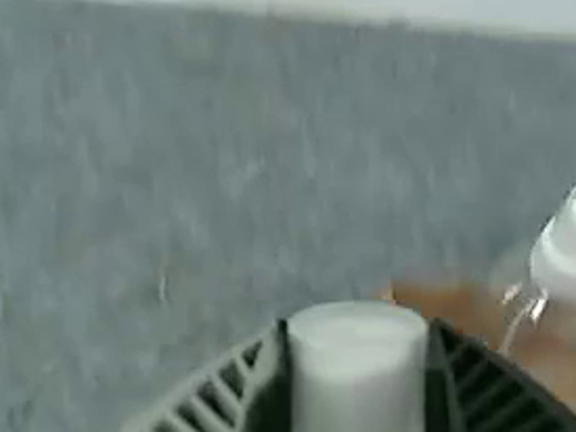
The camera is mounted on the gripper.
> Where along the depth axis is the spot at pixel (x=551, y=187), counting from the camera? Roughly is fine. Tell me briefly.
The range from the camera to the spot at pixel (x=551, y=187) is 52 centimetres.
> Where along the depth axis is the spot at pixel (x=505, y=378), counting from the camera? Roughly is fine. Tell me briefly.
The range from the camera to the spot at pixel (x=505, y=378) is 12 centimetres.
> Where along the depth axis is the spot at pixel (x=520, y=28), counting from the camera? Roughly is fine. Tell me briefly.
The range from the camera to the spot at pixel (x=520, y=28) is 56 centimetres.
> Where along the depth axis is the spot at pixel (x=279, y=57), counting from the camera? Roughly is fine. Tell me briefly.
The range from the camera to the spot at pixel (x=279, y=57) is 55 centimetres.
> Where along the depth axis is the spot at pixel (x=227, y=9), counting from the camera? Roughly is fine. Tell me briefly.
The range from the camera to the spot at pixel (x=227, y=9) is 53 centimetres.
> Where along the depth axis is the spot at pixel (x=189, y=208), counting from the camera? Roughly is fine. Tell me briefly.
The range from the camera to the spot at pixel (x=189, y=208) is 46 centimetres.
